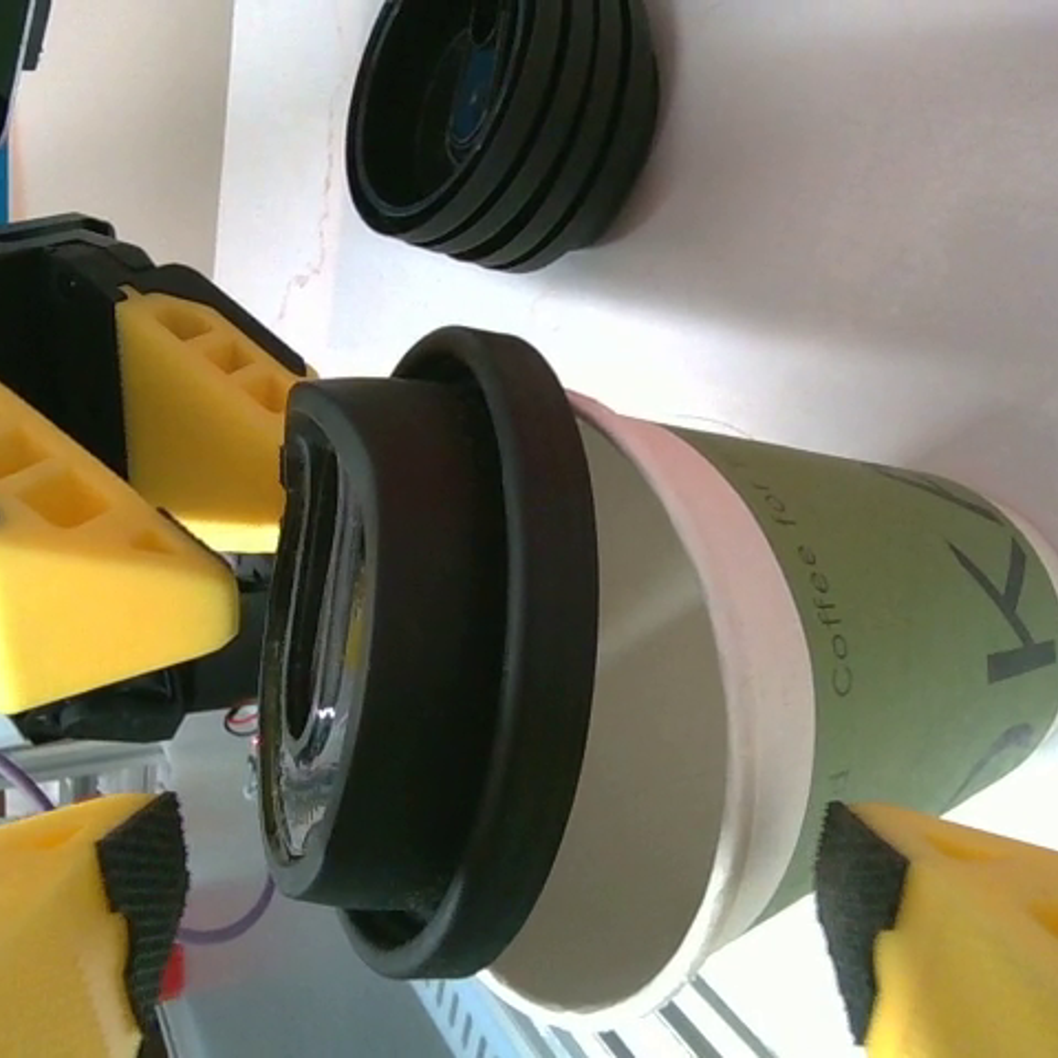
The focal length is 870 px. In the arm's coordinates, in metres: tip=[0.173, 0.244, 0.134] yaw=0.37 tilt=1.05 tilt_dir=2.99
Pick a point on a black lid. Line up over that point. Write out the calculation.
Black lid: at (433, 611)
Spot straight below the gripper: (501, 838)
Gap right in the image ≈ -0.002 m
Gap up in the image ≈ 0.025 m
Image right, in the arm's axes = (cos(yaw), sin(yaw)) = (cos(0.37), sin(0.37)) = (0.932, 0.362)
Image up, in the arm's axes = (-sin(yaw), cos(yaw)) = (-0.362, 0.932)
Move = gap right * image right + gap up * image up = -0.002 * (0.932, 0.362) + 0.025 * (-0.362, 0.932) = (-0.011, 0.023) m
New position = tip + move = (0.173, 0.244) + (-0.011, 0.023) = (0.162, 0.267) m
Distance to move = sqrt((-0.011)^2 + 0.023^2) = 0.025 m
Lined up already (within 0.02 m)? 0.025 >= 0.02, so no
